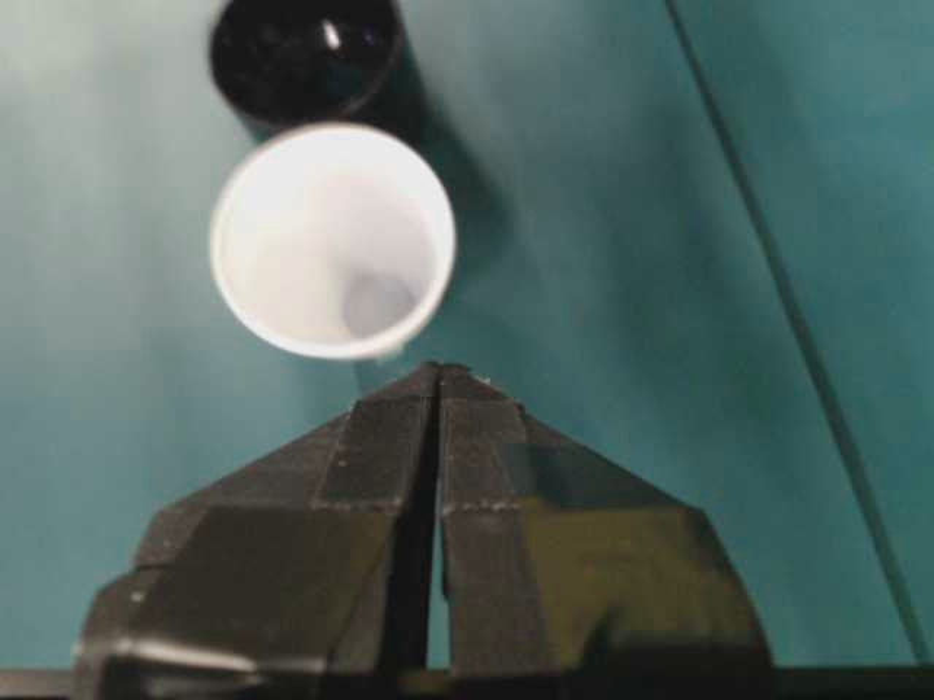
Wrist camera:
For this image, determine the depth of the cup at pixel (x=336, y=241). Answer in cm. around 34.6 cm
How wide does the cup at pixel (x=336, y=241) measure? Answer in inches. around 3.2 in
